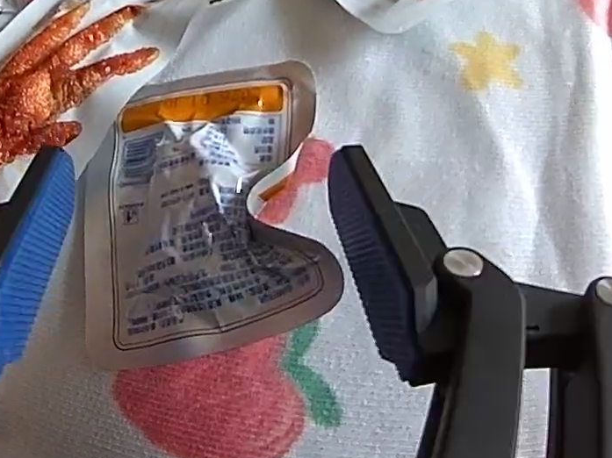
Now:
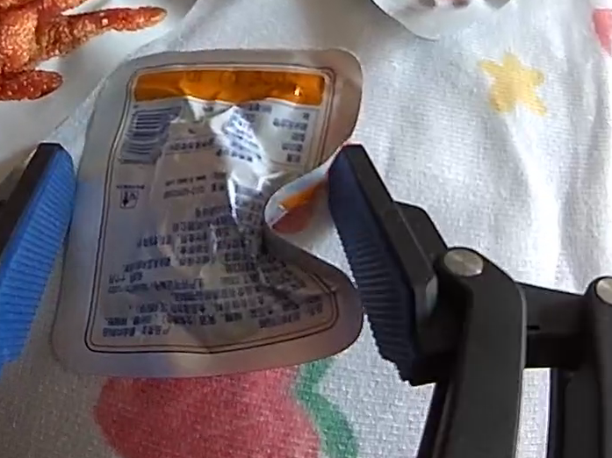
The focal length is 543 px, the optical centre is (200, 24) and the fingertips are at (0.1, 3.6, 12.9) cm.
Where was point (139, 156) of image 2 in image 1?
[134, 178]
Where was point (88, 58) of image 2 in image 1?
[98, 104]
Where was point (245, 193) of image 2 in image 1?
[228, 192]
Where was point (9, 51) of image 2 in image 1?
[31, 110]
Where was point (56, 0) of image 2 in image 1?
[63, 58]
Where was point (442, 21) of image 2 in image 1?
[407, 13]
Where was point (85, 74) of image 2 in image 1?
[98, 118]
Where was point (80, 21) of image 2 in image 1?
[87, 73]
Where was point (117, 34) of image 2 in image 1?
[120, 78]
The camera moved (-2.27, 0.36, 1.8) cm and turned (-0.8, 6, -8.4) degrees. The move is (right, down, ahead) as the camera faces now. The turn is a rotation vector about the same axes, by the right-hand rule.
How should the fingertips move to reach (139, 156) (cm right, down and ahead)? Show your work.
Match in image 1: (134, 178)
Lens distortion: small
Without the rotation = (134, 178) rotated by (0.8, -6, 8.4) degrees = (54, 157)
Shift in x = 54 - 139 = -85 px
Pixels from centre = 54 - 200 = -146 px
Depth = (focal length × move right - pixels from centre × move ahead) / shift = (543 × (-2.27) - (-146) × 1.8) / (-85) = (-1232.61 - (-262.8)) / (-85) = -969.81 / (-85) = 11.4 cm
Right of the camera = (x - centre x) × depth / focal length = (139 - 200) × 11.4 / 543 = -1.3 cm
Down from the camera = (y - centre y) × depth / focal length = (156 - 24) × 11.4 / 543 = 2.8 cm
Offset = (right, down, depth) - fingertips = (-1.3, 2.8, 11.4) - (0.1, 3.6, 12.9) = (-1.4, -0.8, -1.5) cm
Between the fingers? maybe
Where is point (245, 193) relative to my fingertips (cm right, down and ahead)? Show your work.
Match in image 1: (228, 192)
Lens distortion: small
Without the rotation = (228, 192) rotated by (0.8, -6, 8.4) degrees = (147, 182)
Shift in x = 147 - 245 = -98 px
Pixels from centre = 147 - 200 = -53 px
Depth = (focal length × move right - pixels from centre × move ahead) / shift = (543 × (-2.27) - (-53) × 1.8) / (-98) = (-1232.61 - (-95.4)) / (-98) = -1137.21 / (-98) = 11.6 cm
Right of the camera = (x - centre x) × depth / focal length = (245 - 200) × 11.6 / 543 = 1.0 cm
Down from the camera = (y - centre y) × depth / focal length = (193 - 24) × 11.6 / 543 = 3.6 cm
Offset = (right, down, depth) - fingertips = (1.0, 3.6, 11.6) - (0.1, 3.6, 12.9) = (0.9, 0.0, -1.3) cm
Between the fingers? yes
